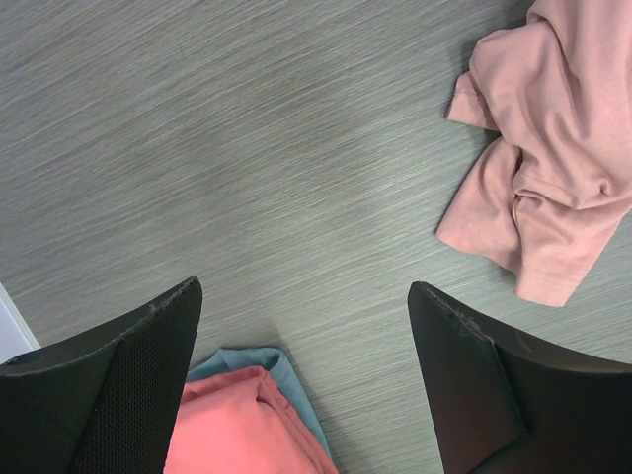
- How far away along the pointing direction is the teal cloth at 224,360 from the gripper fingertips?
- Approx. 62 mm.
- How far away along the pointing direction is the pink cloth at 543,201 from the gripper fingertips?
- Approx. 120 mm.
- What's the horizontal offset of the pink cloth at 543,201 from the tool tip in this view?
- Roughly 172 mm right for the pink cloth at 543,201.
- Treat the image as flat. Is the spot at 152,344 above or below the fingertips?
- In the image, the spot at 152,344 is below the fingertips.
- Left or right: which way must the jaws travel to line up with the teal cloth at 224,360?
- Left, judging by the image.
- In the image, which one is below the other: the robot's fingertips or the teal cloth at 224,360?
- The teal cloth at 224,360 appears below the robot's fingertips in the image.
